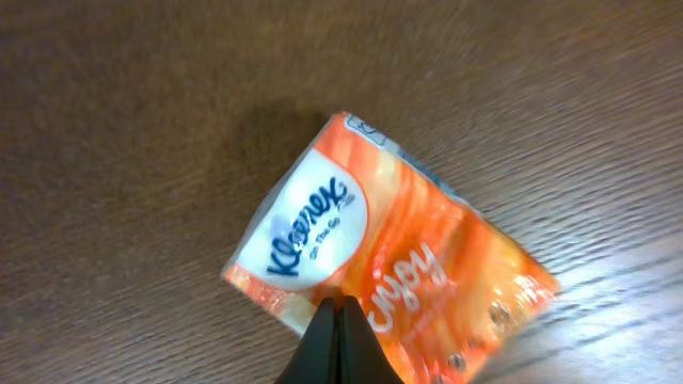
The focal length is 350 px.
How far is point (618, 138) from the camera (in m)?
0.12
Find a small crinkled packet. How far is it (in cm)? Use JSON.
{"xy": [364, 230], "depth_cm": 9.5}
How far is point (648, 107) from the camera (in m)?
0.12
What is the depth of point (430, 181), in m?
0.10
